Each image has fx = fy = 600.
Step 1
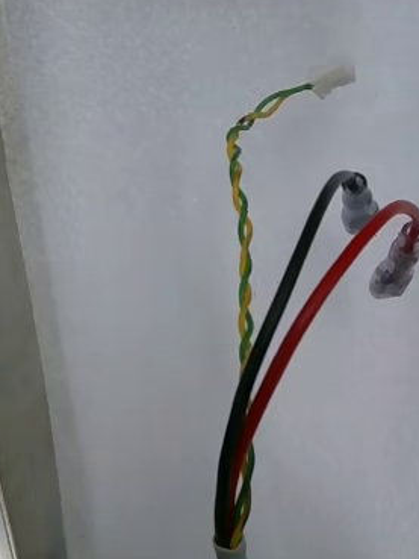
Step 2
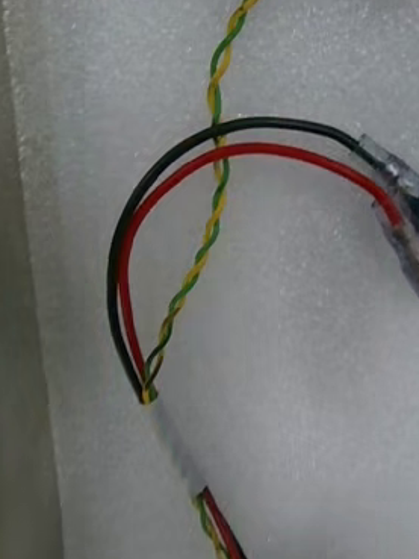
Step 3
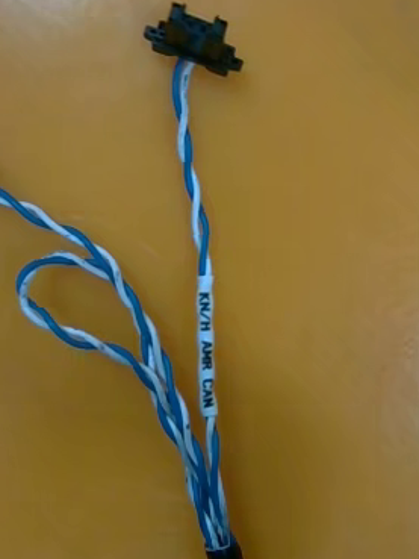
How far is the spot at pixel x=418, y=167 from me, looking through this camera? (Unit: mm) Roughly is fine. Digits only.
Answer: 101
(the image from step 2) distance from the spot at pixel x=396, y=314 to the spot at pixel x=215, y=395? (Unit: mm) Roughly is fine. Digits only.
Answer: 41
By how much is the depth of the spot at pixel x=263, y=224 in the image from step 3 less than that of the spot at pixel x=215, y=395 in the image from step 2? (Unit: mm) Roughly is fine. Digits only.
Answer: 22
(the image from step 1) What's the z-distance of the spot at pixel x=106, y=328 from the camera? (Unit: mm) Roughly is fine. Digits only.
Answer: 173
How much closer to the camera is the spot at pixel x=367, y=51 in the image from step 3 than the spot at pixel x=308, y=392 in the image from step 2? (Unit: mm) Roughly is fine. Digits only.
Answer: 23
